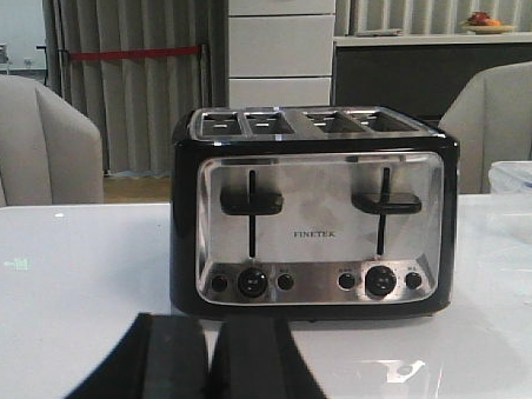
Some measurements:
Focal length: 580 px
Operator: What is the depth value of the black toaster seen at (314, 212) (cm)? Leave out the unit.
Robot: 50.7
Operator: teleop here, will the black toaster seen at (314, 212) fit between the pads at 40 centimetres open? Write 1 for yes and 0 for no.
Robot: 1
